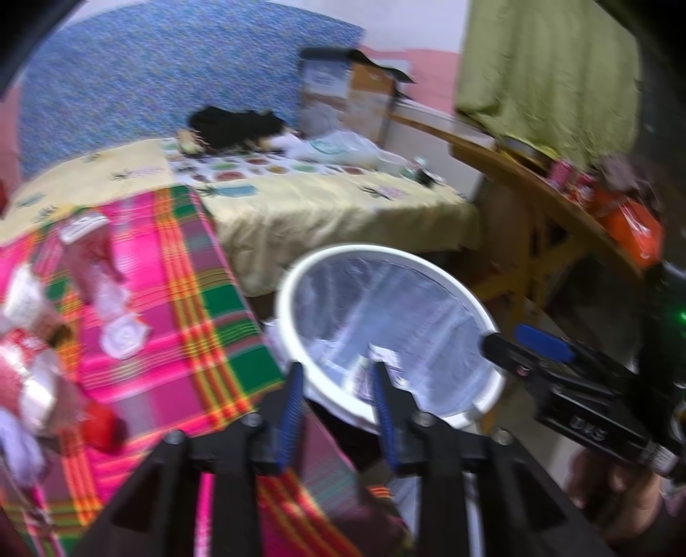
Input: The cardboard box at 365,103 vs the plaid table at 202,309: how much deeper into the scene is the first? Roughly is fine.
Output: 777 mm
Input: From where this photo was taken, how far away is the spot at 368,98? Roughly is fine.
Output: 970 mm
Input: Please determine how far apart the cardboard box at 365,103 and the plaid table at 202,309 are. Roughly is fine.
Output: 1235 mm
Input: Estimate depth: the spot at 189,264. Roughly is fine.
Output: 240 mm
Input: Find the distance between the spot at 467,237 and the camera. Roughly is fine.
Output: 962 mm
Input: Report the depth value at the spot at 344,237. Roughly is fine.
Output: 671 mm
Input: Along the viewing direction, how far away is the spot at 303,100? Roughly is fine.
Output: 1110 mm
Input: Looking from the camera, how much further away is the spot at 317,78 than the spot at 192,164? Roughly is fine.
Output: 252 mm
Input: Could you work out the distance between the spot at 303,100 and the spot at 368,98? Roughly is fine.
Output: 379 mm
